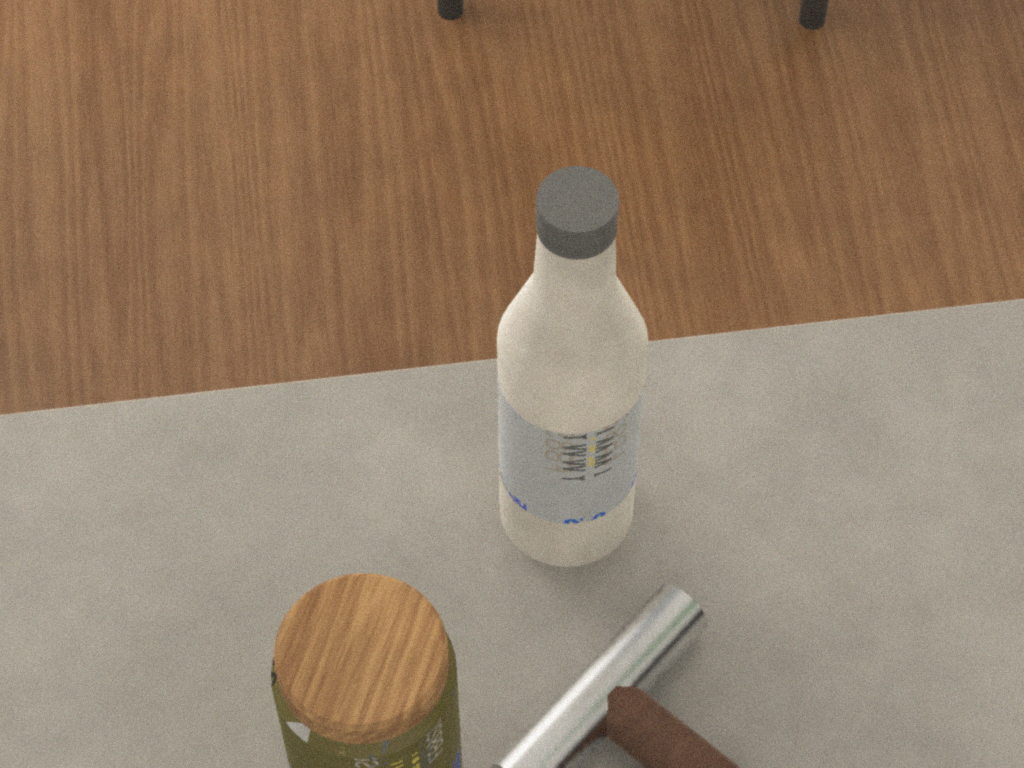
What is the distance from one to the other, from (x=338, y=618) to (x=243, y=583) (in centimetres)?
17.9

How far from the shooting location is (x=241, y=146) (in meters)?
2.274

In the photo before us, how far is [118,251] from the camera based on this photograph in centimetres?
220.6

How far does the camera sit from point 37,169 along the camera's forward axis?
88.96 inches

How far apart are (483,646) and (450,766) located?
11.2 centimetres

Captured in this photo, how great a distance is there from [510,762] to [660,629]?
0.285 feet

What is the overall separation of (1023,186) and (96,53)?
3.148 feet

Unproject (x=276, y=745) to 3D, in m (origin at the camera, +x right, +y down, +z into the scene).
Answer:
(-0.099, 0.153, 0.949)

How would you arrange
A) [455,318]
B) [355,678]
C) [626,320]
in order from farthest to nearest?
[455,318] → [626,320] → [355,678]

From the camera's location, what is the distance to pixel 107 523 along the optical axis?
39.61 inches

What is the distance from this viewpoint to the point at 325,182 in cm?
225.0

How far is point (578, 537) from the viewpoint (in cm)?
97.1

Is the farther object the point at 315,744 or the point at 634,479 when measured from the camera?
the point at 634,479

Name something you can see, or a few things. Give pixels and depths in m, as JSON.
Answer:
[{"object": "bottle", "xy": [571, 381], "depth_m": 0.870}]

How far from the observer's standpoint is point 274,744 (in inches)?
37.39

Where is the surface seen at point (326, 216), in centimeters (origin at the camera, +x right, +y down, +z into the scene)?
(-18.4, -16.6, 222.7)

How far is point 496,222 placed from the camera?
222.3 cm

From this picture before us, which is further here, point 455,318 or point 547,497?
point 455,318
